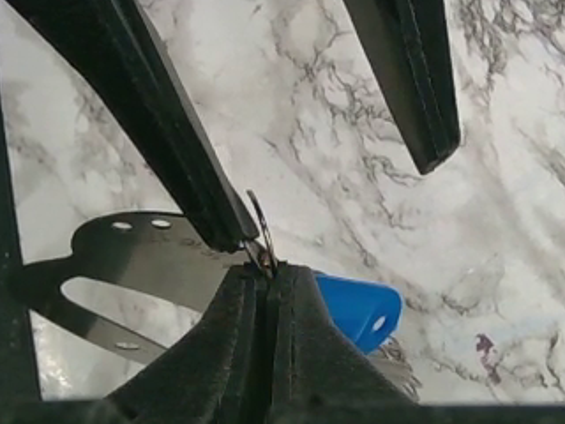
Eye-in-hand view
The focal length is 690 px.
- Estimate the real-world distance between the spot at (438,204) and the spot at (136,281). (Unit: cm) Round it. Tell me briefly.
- About 17cm.
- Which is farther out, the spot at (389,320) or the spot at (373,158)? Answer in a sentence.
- The spot at (373,158) is the farther one.
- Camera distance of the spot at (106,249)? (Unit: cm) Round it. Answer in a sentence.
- The spot at (106,249) sits about 36cm away.
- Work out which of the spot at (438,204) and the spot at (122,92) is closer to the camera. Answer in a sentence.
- The spot at (122,92) is nearer the lens.
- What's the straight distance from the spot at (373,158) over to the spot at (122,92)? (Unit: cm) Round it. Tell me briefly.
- Just about 29cm.
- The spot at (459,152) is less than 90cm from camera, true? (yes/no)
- Yes
